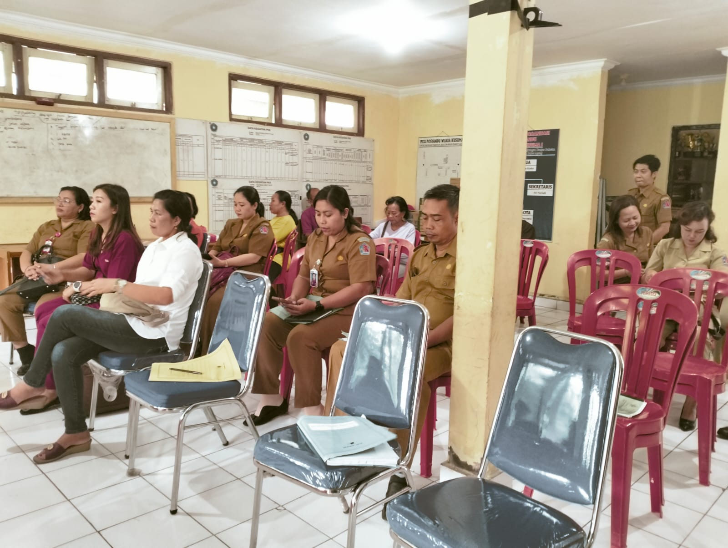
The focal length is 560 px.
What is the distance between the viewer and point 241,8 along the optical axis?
416cm

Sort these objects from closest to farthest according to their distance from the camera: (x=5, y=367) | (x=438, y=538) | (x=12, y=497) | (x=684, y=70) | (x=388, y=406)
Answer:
(x=438, y=538)
(x=388, y=406)
(x=12, y=497)
(x=5, y=367)
(x=684, y=70)

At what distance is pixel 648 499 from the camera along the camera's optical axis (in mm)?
2291

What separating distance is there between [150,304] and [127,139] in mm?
3278

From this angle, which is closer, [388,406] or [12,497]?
[388,406]

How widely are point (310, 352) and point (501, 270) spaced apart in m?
1.08

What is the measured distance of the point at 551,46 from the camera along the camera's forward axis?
16.4 ft

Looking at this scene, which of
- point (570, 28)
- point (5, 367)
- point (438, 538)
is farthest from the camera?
point (570, 28)

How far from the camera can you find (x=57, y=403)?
3127 mm

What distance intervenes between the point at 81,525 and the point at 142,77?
4398 millimetres

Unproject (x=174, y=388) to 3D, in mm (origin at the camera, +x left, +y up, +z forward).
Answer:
(725, -439, 2135)

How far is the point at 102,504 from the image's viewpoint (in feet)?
7.14

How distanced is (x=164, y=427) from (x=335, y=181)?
4.52 meters

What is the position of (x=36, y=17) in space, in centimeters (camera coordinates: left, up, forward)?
(267, 208, 453)

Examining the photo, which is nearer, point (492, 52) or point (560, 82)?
point (492, 52)

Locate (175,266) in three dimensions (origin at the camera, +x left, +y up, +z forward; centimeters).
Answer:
(83, 3, 246)

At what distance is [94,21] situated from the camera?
4617 millimetres

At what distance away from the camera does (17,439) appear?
8.89 ft

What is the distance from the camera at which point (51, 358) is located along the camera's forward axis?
2.57 metres

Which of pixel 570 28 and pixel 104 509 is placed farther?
pixel 570 28

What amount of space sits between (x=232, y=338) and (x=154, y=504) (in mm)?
710

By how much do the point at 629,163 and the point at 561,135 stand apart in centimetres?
138

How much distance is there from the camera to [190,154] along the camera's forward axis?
220 inches
